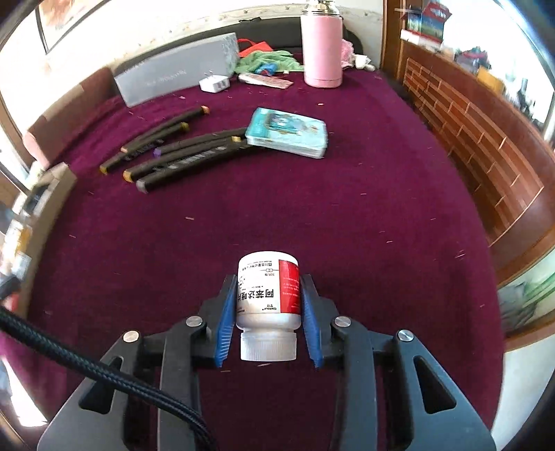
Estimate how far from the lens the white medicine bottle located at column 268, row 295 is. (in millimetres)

around 97mm

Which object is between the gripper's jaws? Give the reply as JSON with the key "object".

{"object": "white bottle with a red and white label"}

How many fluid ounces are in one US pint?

16 fluid ounces

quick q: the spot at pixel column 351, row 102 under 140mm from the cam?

nope

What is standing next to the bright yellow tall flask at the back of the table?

The tall flask is pink, not yellow.

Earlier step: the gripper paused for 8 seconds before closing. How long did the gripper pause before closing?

8 seconds

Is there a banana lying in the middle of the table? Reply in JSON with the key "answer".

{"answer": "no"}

